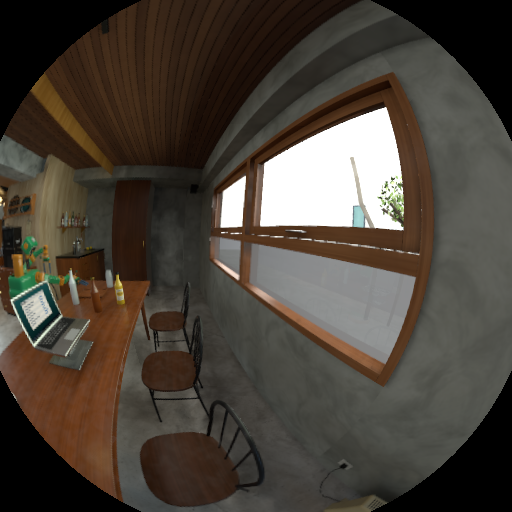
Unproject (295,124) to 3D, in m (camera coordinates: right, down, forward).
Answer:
(0.221, -0.737, 0.728)

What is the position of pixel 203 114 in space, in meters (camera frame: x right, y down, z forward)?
(-0.531, -1.432, 1.228)

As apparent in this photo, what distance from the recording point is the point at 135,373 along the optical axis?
3.401ft

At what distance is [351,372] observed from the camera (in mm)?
474

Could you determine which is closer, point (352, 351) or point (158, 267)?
point (352, 351)

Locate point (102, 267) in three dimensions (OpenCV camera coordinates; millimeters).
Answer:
(-3439, 258, 2673)

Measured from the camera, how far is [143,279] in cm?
275.9

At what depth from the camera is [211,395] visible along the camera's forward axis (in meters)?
1.04

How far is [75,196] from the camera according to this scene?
1.85 m

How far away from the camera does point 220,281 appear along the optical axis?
205.6 centimetres

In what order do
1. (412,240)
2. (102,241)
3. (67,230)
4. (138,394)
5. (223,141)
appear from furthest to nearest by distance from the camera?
1. (102,241)
2. (67,230)
3. (223,141)
4. (138,394)
5. (412,240)

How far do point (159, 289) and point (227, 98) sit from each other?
12.068 ft

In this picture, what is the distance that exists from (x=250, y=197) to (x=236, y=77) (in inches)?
40.87

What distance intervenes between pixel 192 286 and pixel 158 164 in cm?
274.1

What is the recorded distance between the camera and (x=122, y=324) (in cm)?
77.5

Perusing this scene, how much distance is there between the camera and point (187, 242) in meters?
3.54

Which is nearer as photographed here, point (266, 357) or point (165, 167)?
point (266, 357)

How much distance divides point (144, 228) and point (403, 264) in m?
3.44

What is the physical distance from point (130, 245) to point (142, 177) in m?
1.29

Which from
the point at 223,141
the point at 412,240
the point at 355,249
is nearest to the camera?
the point at 412,240

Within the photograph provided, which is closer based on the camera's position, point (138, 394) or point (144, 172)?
point (138, 394)

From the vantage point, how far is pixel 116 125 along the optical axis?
101.6 cm

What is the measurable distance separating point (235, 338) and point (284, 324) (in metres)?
0.94
